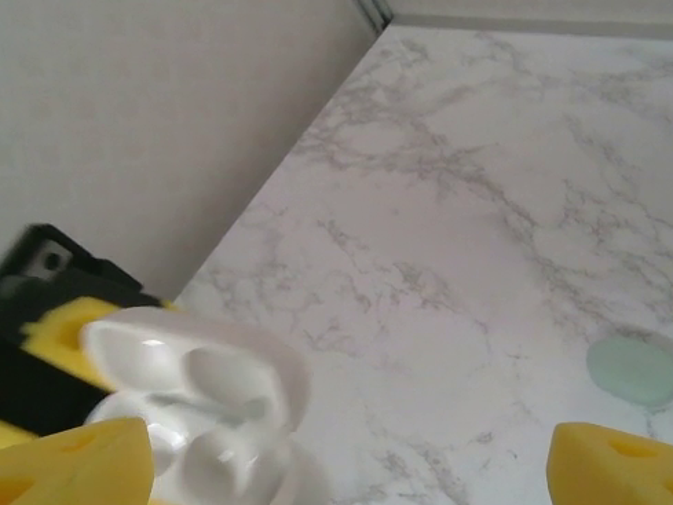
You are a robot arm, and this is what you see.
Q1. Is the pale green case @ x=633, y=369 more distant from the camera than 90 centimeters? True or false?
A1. false

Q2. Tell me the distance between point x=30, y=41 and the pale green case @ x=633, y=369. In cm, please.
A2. 66.6 centimeters

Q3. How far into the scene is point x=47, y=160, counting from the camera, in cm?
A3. 63.6 centimeters

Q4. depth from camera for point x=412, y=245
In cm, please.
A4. 57.0 centimeters

